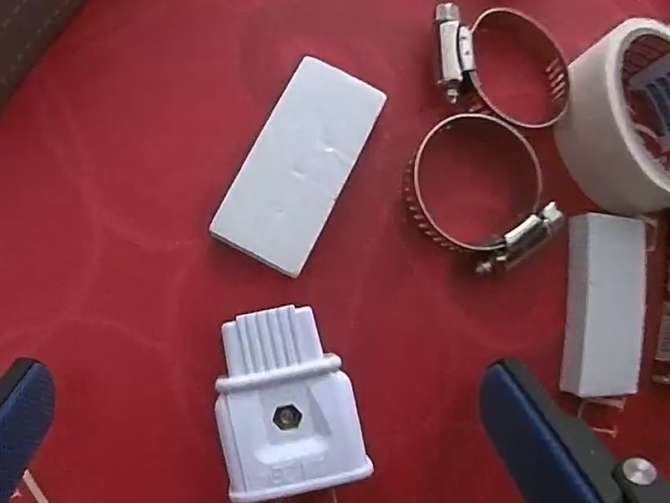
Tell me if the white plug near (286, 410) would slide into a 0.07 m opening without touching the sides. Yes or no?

Yes

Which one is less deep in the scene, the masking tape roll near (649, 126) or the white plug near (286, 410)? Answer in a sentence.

In this photo, of the masking tape roll near (649, 126) and the white plug near (286, 410), the one closer to the camera is the white plug.

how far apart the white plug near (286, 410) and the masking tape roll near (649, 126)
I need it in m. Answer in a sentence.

The vector from the white plug near (286, 410) to the masking tape roll near (649, 126) has a length of 0.135 m.

